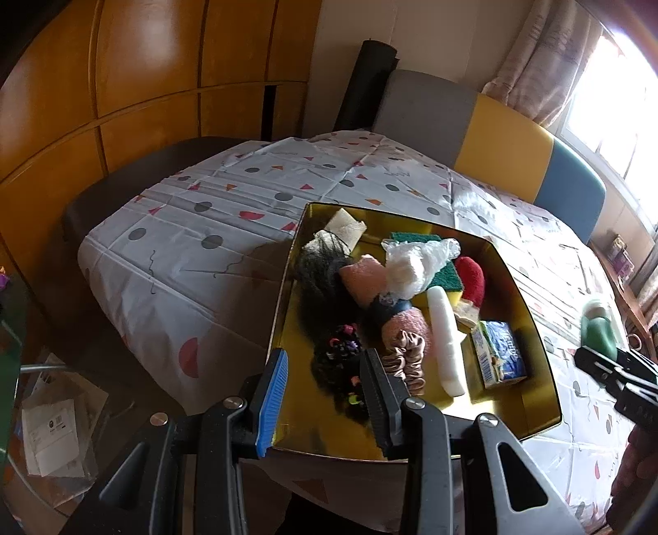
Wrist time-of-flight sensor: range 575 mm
What's the distance to the gold tray at (526, 318) from the camera position, in centimeters? Round it. Just the number.
=> 22
Which is farther from the spot the photo was taken from, the spot at (364, 275) or the white plastic bag at (415, 263)?
=> spot at (364, 275)
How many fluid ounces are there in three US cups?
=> Three US cups hold 24 US fluid ounces.
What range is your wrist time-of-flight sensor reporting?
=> The wrist time-of-flight sensor is reporting 575 mm.
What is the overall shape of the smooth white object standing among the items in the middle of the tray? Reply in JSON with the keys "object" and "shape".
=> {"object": "smooth white object", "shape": "long rounded cylinder"}
Which is further into the scene, the red sponge at (471, 280) or the white foam bar at (446, 341)?
=> red sponge
Find the distance between the pink scrunchie at (405, 362) and the camera. Answer in centimeters. Round it. Just the number.
=> 18
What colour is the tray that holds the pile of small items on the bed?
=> The tray is gold.
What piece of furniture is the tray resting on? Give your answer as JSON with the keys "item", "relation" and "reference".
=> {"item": "tray", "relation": "on", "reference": "bed"}
